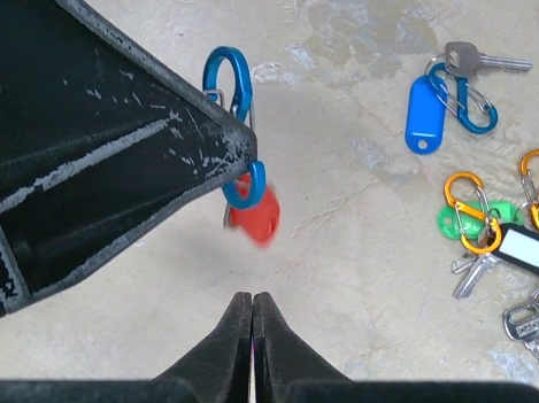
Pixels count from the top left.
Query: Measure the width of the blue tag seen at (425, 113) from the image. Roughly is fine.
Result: 2 cm
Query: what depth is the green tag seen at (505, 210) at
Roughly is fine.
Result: 27 cm
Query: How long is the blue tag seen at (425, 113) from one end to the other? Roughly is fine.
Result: 4 cm
